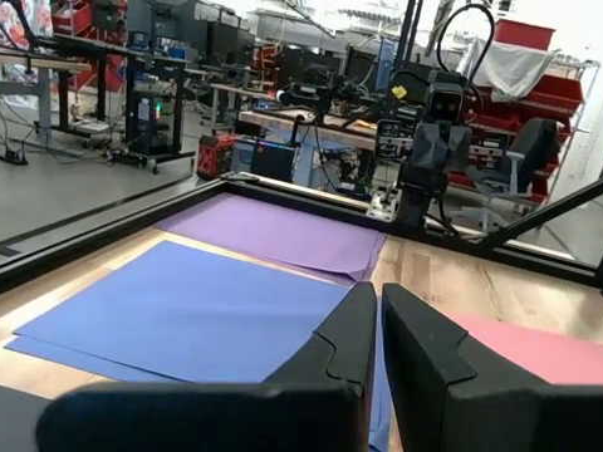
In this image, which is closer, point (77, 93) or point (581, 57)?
point (581, 57)

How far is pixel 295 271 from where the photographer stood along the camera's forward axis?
1.808 ft

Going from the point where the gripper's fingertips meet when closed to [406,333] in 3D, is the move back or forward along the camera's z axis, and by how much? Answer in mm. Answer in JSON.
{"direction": "back", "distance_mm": 30}

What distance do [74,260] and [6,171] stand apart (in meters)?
3.604

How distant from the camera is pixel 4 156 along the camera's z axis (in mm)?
3714

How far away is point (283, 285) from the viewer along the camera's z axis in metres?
0.506

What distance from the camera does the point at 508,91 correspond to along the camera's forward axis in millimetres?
2443

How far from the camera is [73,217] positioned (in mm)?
2831

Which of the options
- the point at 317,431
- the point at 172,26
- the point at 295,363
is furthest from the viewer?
the point at 172,26

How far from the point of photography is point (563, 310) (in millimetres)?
569

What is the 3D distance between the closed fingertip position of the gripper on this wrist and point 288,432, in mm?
76

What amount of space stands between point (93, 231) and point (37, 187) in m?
3.200

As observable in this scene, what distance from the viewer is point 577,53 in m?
3.823

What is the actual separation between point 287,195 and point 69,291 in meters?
0.465

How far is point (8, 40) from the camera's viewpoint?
3521 millimetres

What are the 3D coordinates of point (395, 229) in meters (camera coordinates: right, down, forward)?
(0.178, 0.006, 0.758)

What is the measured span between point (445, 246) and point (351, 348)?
720mm

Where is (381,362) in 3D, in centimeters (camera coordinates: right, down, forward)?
(1.8, 3.1, 9.1)

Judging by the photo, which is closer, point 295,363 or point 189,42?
point 295,363

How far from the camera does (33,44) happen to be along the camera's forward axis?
11.330 ft

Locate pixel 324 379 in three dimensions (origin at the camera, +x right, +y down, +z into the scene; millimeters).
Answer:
(3, 22, 57)

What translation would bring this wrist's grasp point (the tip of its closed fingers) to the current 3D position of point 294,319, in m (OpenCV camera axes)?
(-0.027, 0.081, 0.332)

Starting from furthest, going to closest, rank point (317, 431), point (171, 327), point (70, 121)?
point (70, 121)
point (171, 327)
point (317, 431)

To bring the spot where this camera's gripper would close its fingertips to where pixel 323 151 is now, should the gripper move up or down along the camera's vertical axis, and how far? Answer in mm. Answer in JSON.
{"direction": "up", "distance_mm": 549}

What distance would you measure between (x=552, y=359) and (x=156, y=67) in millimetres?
4061

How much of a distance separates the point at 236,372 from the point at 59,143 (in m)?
4.649

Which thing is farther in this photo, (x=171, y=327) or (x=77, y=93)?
(x=77, y=93)
